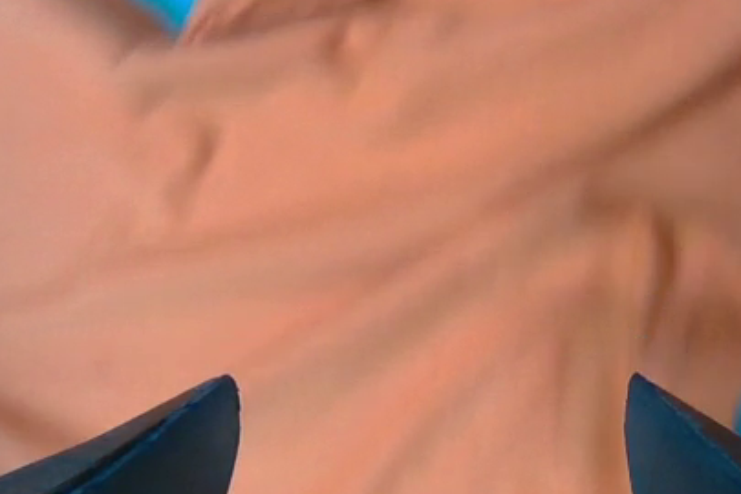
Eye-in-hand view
Prompt: What is the lateral distance, with direction, from the gripper tips to the orange cloth at (458, 236)? Tell me briefly.
Response: Estimate: 0.6 cm right.

Prompt: Along the gripper's forward direction, how far do the fingertips have left to the orange cloth at (458, 236)? Tell me briefly.
Response: Close to 8.3 cm.

